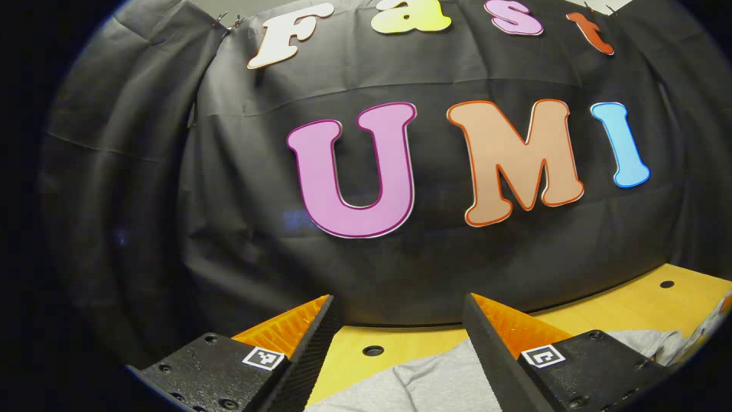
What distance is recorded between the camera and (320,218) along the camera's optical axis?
57.2 centimetres

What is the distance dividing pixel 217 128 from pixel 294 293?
569mm

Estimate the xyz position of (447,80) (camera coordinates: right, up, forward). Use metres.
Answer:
(0.189, 0.342, 0.492)

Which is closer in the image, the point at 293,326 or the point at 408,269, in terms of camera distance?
the point at 293,326

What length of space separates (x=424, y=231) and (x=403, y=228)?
47mm

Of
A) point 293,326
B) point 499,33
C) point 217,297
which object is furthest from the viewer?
point 217,297

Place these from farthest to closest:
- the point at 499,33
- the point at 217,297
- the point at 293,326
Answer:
the point at 217,297
the point at 499,33
the point at 293,326

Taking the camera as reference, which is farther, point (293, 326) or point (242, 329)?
point (242, 329)

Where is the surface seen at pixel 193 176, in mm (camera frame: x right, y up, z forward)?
(-506, 83, 580)

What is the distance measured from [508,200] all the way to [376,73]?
0.469m

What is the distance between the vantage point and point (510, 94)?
1.482 feet

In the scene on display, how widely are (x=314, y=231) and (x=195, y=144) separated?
47.2 cm

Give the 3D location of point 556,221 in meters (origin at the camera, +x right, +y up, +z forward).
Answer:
(0.440, -0.050, 0.445)

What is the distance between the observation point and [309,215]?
0.579 metres

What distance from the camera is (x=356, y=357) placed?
0.479 m

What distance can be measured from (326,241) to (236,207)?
0.273 metres

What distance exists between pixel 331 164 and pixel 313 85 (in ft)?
0.844

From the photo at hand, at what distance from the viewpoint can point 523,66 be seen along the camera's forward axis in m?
0.437

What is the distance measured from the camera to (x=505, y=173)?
1.498ft

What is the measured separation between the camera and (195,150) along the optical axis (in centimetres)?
58.0

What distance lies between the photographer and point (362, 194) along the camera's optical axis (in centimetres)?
55.0

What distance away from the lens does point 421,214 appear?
51.1 cm
